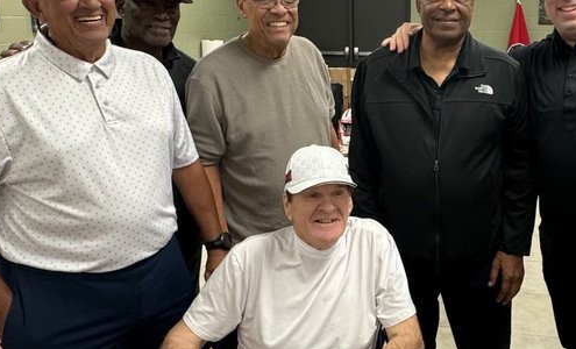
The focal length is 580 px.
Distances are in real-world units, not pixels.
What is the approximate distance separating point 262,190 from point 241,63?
0.42 meters

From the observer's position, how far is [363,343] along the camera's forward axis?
5.20 feet

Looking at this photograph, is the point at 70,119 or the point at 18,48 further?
the point at 18,48

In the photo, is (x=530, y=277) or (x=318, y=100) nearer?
(x=318, y=100)

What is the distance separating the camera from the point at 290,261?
5.29ft

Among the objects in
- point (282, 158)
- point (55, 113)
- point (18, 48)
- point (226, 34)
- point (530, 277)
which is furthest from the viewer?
point (226, 34)

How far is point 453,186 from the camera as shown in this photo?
5.68ft

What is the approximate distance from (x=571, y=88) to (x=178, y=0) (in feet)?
4.57

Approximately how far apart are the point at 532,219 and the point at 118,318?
1.28 m

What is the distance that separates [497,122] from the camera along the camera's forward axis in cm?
173

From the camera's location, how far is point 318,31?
835 centimetres

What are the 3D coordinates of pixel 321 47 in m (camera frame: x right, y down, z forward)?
(0.49, -1.84, 8.37)

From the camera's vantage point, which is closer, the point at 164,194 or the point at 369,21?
the point at 164,194

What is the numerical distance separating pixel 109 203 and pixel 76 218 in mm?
87

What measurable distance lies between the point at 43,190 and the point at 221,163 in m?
0.65

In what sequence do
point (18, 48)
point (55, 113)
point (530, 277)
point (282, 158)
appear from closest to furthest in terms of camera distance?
point (55, 113) < point (282, 158) < point (18, 48) < point (530, 277)

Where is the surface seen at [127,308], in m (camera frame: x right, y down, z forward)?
(-0.43, 0.36, 1.57)

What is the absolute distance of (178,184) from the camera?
183cm

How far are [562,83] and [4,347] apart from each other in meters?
1.69

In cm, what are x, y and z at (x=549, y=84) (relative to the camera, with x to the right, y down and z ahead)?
(79, -27, 172)

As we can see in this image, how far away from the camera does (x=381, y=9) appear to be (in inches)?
321

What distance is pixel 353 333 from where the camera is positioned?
158 cm

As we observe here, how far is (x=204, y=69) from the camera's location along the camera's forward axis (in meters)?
1.89
